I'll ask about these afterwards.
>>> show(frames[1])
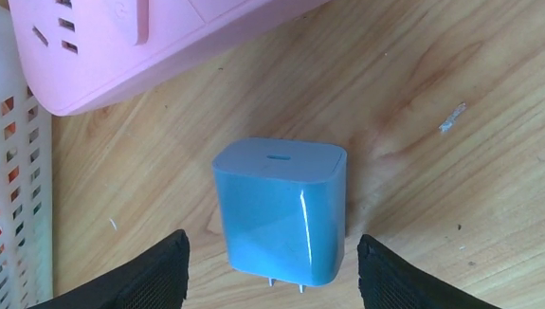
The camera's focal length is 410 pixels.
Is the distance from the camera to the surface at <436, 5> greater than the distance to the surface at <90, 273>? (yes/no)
no
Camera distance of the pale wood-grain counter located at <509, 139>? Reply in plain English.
It's about 11.8 centimetres away.
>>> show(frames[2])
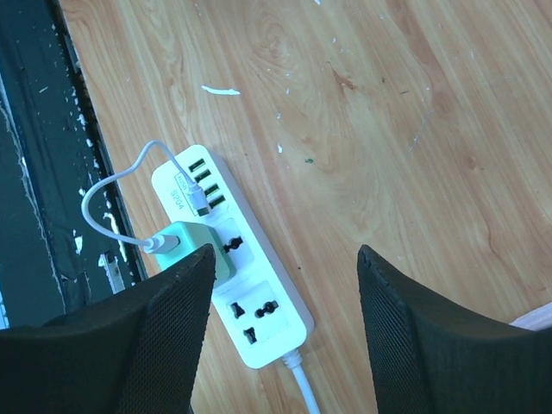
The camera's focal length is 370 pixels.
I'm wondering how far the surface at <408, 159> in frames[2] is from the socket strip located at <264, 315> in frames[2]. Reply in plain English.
The distance is about 15.0 centimetres.
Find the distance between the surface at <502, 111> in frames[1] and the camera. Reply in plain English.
The camera is 11.5 centimetres from the surface at <502, 111> in frames[1].
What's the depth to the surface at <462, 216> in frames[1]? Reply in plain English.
Maybe 13.4 centimetres.
